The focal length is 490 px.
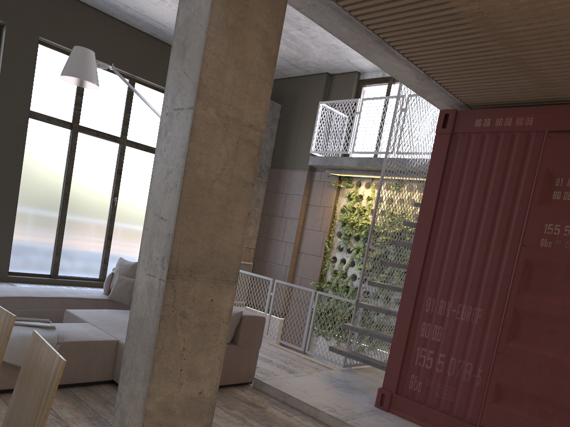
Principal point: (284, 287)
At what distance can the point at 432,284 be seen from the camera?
483 cm

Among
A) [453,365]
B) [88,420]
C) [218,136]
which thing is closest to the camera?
[218,136]

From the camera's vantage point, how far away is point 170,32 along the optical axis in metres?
9.32

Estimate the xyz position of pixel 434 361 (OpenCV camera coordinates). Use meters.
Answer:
(1.46, 0.73, 4.77)

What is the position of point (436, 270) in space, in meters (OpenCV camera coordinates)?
(1.49, -0.16, 4.81)

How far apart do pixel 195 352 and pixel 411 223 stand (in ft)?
14.9

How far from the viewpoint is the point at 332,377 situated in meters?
6.01

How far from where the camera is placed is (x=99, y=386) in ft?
14.9

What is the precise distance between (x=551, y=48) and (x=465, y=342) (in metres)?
2.49

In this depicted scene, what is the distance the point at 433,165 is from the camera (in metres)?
4.87

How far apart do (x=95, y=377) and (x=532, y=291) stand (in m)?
3.96

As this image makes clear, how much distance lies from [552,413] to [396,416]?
1.46m

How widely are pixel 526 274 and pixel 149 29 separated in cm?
847

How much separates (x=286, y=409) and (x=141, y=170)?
7.22 meters

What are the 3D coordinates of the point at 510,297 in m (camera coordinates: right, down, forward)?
(1.97, 0.09, 4.28)

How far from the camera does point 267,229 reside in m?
10.8

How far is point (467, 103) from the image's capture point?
469cm

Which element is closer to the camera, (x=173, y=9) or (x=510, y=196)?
(x=510, y=196)

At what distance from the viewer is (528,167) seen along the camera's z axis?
14.0ft

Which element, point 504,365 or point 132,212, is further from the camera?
point 132,212

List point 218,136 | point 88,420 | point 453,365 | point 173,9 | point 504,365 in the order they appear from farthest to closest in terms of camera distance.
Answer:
point 173,9
point 453,365
point 504,365
point 88,420
point 218,136

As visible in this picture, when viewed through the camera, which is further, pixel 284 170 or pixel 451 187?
pixel 284 170

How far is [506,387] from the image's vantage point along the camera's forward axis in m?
4.26
